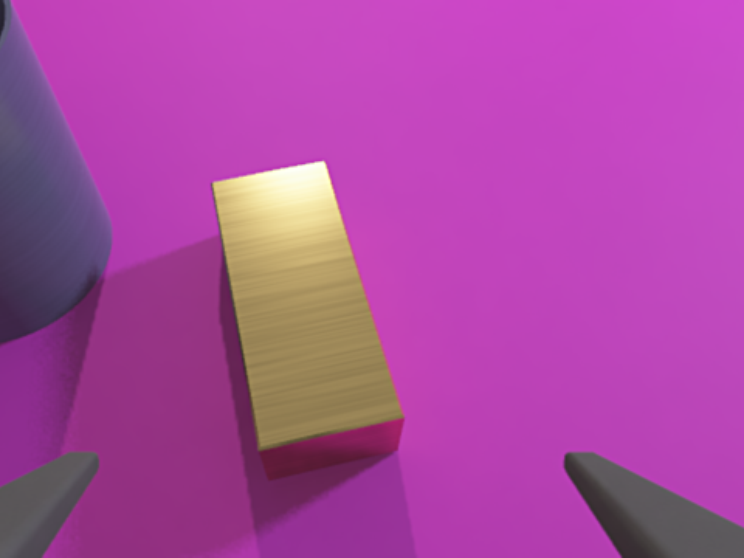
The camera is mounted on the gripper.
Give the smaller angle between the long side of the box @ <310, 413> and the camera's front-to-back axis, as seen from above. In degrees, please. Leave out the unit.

19

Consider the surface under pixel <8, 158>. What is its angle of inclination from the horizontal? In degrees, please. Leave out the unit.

90

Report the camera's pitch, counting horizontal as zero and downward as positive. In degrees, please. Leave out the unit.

57

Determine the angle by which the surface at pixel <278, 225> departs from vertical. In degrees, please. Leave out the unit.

90

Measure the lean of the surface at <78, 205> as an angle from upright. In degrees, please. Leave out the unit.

0

